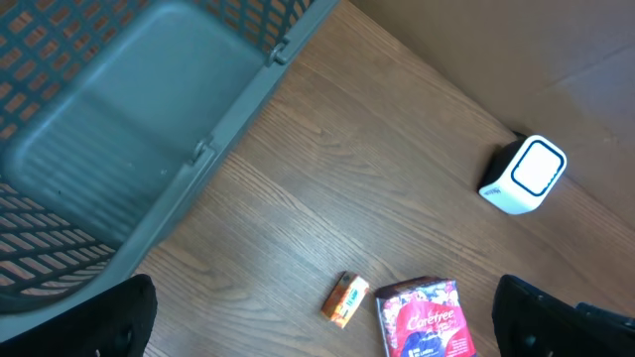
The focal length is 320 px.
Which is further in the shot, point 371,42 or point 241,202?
point 371,42

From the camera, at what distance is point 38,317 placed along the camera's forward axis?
0.188 metres

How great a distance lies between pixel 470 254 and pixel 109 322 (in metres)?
0.607

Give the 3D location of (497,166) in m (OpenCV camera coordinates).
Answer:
(0.336, -0.026, 0.603)

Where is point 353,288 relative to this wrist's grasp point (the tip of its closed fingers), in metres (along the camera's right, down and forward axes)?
(0.051, 0.125, 0.376)

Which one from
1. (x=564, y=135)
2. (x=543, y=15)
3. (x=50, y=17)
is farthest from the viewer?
(x=564, y=135)

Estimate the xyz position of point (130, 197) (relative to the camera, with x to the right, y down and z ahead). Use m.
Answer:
(-0.268, 0.026, 0.455)

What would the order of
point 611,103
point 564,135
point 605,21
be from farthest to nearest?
point 564,135
point 611,103
point 605,21

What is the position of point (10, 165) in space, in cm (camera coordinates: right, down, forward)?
(-40.8, -2.0, 42.2)

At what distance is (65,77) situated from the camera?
1.451ft

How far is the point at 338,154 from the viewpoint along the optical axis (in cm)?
55.6

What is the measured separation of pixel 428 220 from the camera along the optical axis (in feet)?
1.877

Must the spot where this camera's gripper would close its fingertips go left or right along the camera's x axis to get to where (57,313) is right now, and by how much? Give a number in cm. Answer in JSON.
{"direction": "left", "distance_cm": 15.5}

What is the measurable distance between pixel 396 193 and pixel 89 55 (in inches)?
20.42

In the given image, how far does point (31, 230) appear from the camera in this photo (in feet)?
1.065

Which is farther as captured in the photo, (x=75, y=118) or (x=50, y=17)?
(x=75, y=118)

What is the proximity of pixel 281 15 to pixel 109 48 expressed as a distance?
26.6cm

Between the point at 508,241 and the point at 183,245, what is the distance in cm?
57.3

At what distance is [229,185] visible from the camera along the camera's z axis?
1.646 feet

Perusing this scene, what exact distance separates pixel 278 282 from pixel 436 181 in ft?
1.088

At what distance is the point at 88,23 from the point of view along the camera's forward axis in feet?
1.393

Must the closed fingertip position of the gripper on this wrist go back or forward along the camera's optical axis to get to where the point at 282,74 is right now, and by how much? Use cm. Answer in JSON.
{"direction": "forward", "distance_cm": 17.3}

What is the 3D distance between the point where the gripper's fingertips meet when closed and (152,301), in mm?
49

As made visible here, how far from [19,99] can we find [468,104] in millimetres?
721

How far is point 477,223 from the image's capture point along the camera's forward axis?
59.6 cm

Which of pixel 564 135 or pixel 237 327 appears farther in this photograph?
pixel 564 135

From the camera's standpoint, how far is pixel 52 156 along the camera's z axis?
44.0 centimetres
